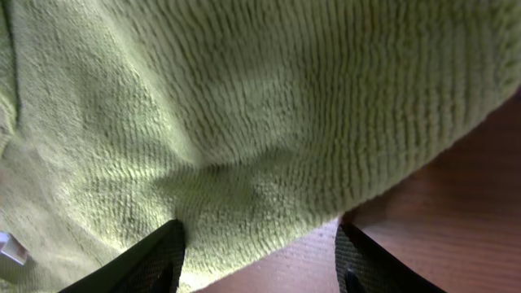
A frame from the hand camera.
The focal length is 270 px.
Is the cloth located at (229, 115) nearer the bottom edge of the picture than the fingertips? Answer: no
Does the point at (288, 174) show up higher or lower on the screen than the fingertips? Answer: higher
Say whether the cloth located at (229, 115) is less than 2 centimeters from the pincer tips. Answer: no
